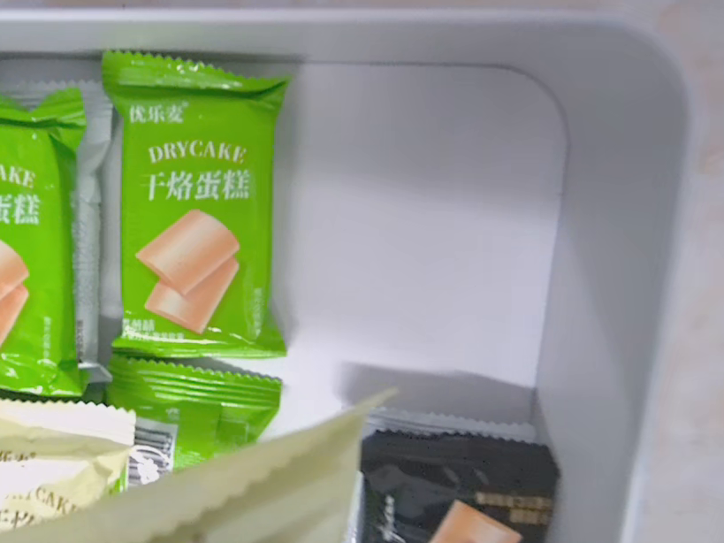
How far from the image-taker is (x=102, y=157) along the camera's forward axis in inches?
6.33

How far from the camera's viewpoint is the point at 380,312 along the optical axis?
18.8 centimetres

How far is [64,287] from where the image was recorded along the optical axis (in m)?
0.147

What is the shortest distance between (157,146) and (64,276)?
0.137 ft

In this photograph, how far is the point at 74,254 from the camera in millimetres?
155

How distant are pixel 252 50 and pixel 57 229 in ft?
0.222

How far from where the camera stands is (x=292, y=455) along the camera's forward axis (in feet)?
0.224

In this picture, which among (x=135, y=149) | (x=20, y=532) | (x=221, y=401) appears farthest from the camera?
(x=221, y=401)

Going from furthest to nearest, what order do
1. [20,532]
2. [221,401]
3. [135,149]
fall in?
[221,401] → [135,149] → [20,532]

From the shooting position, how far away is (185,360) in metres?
0.174

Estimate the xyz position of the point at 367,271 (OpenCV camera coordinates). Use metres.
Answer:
(0.000, 0.000, 0.186)

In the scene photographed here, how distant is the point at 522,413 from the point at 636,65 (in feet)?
0.317

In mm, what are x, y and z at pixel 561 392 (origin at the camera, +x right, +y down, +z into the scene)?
(50, 30, 182)

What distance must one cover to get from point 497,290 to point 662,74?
71 mm

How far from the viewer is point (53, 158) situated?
0.141 meters

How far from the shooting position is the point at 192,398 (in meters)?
0.171

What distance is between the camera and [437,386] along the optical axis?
0.193 m

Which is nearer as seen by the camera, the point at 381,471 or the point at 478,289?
the point at 381,471

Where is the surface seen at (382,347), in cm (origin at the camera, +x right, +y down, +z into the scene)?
(0.4, 2.1, 18.9)

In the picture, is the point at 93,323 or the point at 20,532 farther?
the point at 93,323

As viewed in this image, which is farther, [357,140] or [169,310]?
[357,140]

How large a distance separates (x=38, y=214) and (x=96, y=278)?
0.095 feet

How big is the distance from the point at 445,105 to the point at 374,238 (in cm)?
4.0
